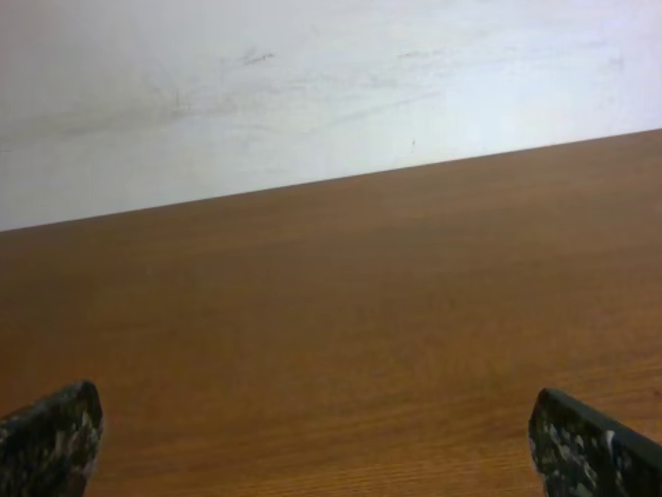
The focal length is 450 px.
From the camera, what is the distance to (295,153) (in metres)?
0.609

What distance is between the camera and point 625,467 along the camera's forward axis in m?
0.070

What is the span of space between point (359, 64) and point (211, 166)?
23.6 centimetres

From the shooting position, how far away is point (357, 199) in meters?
0.565

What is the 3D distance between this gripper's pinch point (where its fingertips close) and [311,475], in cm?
19.7

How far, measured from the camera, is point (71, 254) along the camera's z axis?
55.0 cm

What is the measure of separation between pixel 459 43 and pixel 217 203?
0.374 meters

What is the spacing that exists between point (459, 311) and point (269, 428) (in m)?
0.176

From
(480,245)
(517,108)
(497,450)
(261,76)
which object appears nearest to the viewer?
(497,450)

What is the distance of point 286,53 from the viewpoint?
542 millimetres

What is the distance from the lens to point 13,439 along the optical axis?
0.218 feet

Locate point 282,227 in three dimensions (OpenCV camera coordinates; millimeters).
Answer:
(-58, -25, 533)

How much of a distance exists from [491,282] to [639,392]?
138mm

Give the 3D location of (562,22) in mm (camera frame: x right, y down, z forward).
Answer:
(280, -274, 543)

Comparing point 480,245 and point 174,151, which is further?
point 174,151

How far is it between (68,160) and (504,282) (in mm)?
562

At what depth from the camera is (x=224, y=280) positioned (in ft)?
1.484

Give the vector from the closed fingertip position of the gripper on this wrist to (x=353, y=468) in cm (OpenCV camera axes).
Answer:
(1.6, 9.6, 16.9)

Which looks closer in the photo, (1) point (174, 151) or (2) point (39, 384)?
(2) point (39, 384)

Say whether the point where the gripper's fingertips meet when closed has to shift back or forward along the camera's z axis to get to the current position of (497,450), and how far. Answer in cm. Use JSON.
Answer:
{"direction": "forward", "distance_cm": 16.6}

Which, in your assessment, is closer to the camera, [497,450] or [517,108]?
[497,450]

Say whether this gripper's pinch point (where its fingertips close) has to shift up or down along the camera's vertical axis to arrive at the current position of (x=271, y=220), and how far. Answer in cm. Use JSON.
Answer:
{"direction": "up", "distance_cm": 6.9}

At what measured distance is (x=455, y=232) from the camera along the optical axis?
467mm

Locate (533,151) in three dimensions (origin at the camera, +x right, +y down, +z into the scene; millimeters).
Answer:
(277, -134, 617)

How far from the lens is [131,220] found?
608 millimetres

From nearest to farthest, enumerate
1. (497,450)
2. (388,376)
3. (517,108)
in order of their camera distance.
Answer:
1. (497,450)
2. (388,376)
3. (517,108)

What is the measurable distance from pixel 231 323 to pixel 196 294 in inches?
2.61
